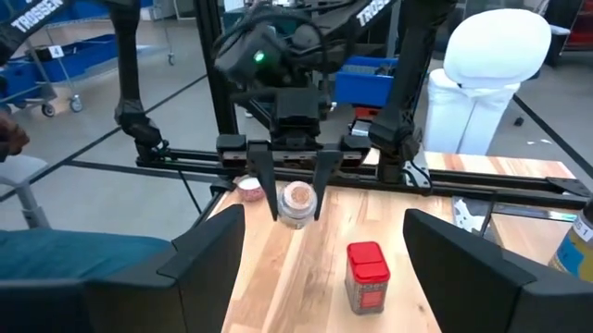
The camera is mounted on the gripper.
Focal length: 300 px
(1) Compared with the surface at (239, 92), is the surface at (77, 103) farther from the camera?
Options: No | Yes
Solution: Yes
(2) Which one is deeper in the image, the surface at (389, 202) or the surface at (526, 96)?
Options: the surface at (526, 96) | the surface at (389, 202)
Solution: the surface at (526, 96)
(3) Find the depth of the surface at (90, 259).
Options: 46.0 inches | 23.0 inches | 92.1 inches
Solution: 23.0 inches
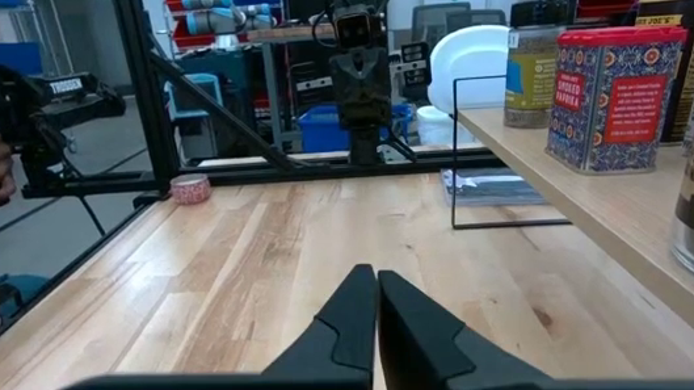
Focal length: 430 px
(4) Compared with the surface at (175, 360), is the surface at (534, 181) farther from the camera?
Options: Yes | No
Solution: No
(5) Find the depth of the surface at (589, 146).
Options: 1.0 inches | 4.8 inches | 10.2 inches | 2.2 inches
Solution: 10.2 inches
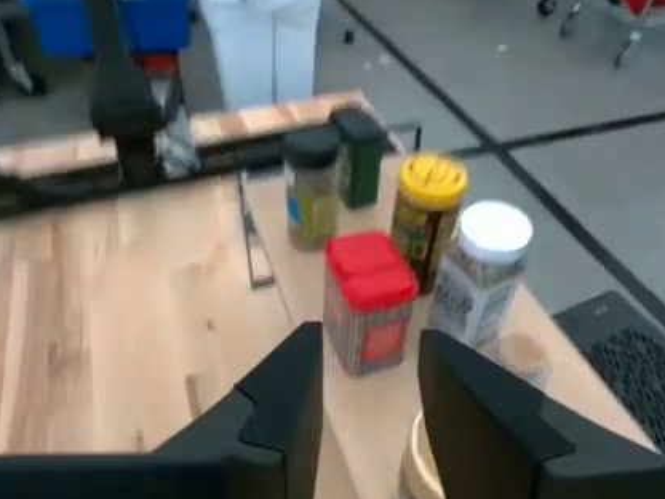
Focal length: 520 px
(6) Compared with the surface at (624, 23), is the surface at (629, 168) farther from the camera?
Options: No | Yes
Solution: No
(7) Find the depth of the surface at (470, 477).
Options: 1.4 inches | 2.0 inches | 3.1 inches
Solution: 3.1 inches
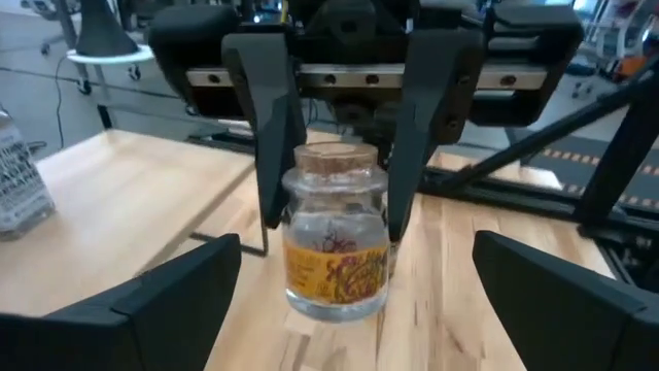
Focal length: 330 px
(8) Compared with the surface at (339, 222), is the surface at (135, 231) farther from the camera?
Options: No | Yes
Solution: Yes
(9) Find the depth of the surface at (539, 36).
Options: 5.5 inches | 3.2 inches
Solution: 5.5 inches
